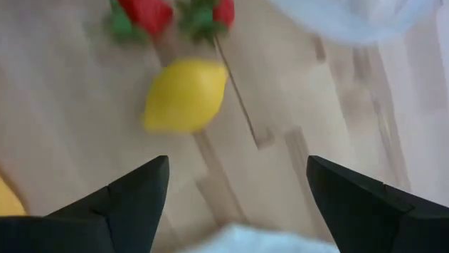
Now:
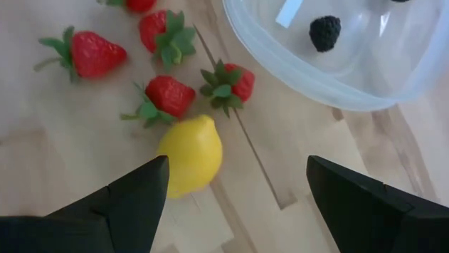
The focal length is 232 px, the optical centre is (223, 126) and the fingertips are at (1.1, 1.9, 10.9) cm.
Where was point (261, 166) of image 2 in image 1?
[241, 102]
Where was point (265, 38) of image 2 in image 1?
out of view
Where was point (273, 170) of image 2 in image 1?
[253, 108]
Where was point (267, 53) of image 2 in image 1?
out of view
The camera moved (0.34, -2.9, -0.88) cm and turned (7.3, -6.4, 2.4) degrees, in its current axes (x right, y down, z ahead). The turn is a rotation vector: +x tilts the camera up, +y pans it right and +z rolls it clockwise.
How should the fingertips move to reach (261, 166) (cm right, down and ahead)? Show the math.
In image 1: (241, 102)
Lens distortion: small
With the camera's turn undone = (241, 102) rotated by (-7.3, 6.4, -2.4) degrees = (267, 130)
Shift in y = 130 - 166 = -36 px
Pixels from centre = 130 - 126 = 4 px
Depth = (focal length * move down - pixels from centre * move ahead) / shift = (232 * (-2.9) - 4 * (-0.88)) / (-36) = (-672.8 - (-3.52)) / (-36) = -669.28 / (-36) = 18.6 cm
Right of the camera = (x - centre x) * depth / focal length = (261 - 223) * 18.6 / 232 = 3.0 cm
Down from the camera = (y - centre y) * depth / focal length = (166 - 126) * 18.6 / 232 = 3.2 cm
Offset = (right, down, depth) - fingertips = (3.0, 3.2, 18.6) - (1.1, 1.9, 10.9) = (1.9, 1.3, 7.7) cm
Is that point where the fingertips would close? no
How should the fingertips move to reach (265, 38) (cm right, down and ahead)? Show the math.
In image 1: out of view, so can't triangulate
Estimated depth ~ 14.8 cm
Right of the camera = (x - centre x) * depth / focal length = (265 - 223) * 14.8 / 232 = 2.7 cm
Down from the camera = (y - centre y) * depth / focal length = (38 - 126) * 14.8 / 232 = -5.6 cm
Offset = (right, down, depth) - fingertips = (2.7, -5.6, 14.8) - (1.1, 1.9, 10.9) = (1.6, -7.5, 3.9) cm
Is that point where the fingertips would close? no
